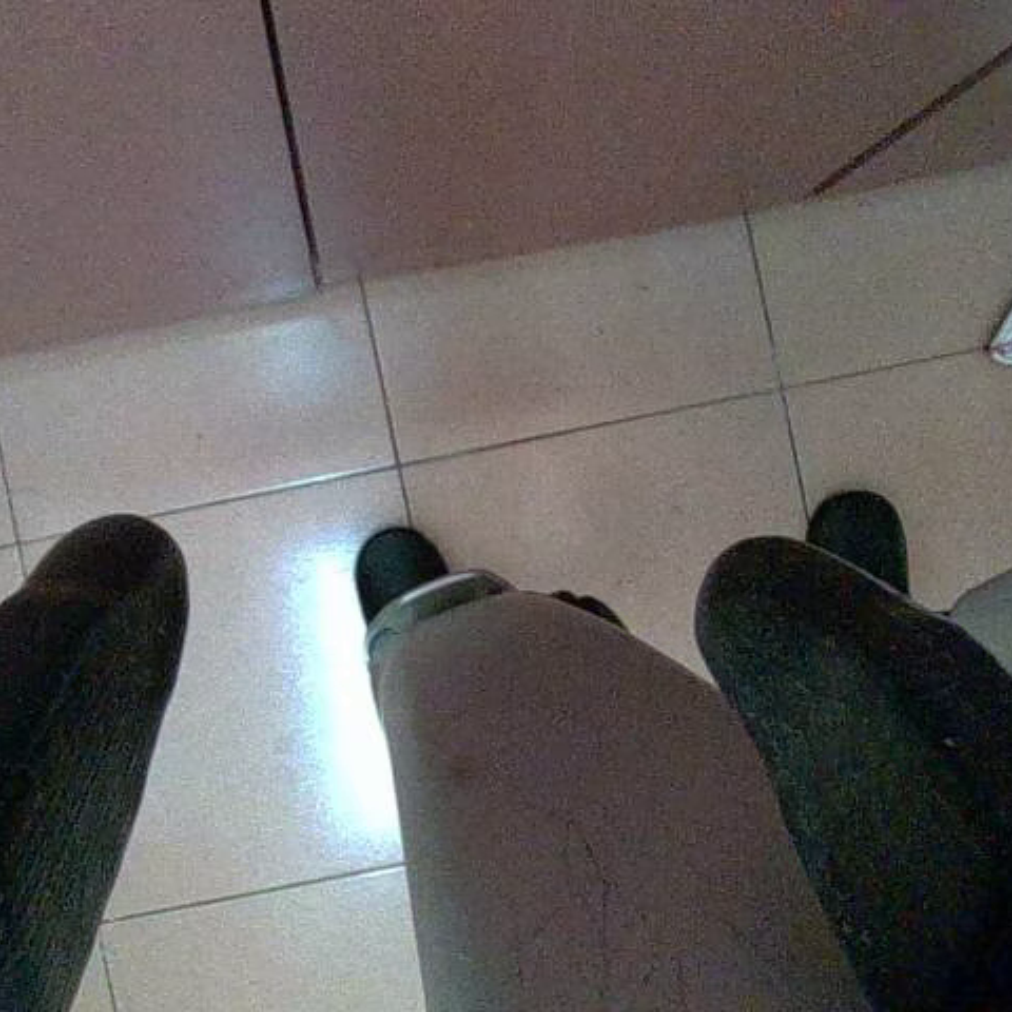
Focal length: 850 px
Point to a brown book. brown book not found
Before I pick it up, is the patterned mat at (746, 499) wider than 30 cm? not found
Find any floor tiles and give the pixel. (239, 422)
